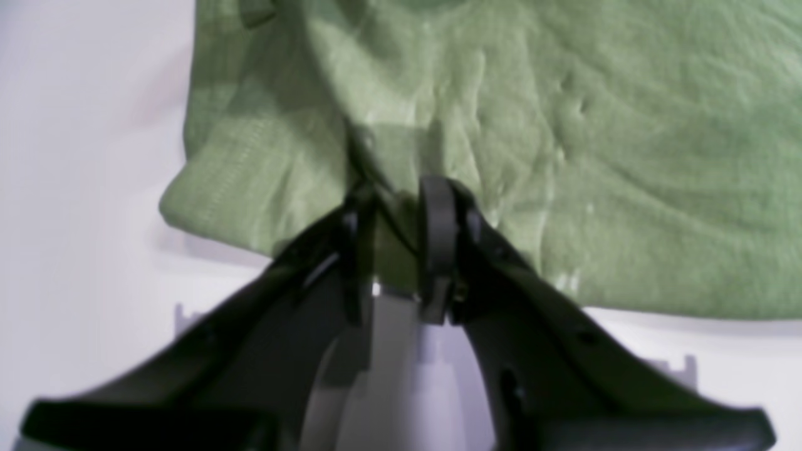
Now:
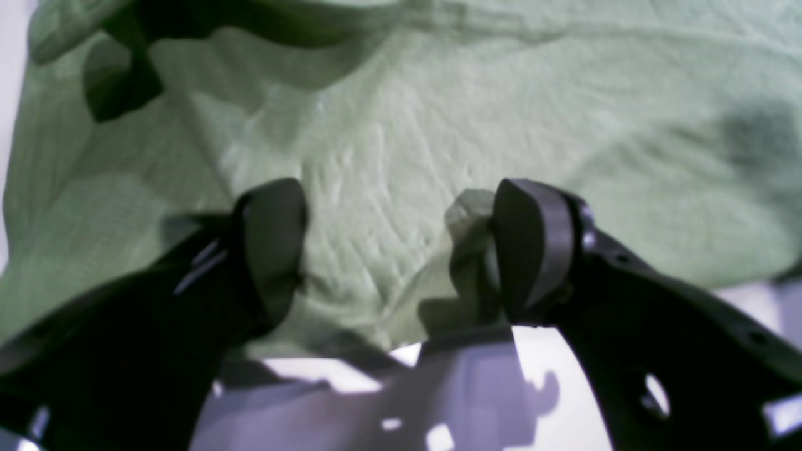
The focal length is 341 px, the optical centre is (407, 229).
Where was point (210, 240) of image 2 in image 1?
on the gripper
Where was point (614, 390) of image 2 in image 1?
on the gripper
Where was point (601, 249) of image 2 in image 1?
on the gripper
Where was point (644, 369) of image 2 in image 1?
on the gripper
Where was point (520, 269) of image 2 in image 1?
on the gripper
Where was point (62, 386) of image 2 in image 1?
on the gripper
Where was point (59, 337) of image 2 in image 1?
on the gripper
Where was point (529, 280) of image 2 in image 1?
on the gripper
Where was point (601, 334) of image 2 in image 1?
on the gripper
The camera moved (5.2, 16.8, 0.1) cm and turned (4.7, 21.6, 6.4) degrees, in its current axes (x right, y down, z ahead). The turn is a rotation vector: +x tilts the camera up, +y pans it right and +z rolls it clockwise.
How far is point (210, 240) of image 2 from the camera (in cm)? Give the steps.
Same point in image 1: it moves with the camera, so can't triangulate
Depth ≈ 7.4 cm
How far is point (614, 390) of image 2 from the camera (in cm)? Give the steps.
Same point in image 1: it moves with the camera, so can't triangulate
Depth ≈ 6.9 cm
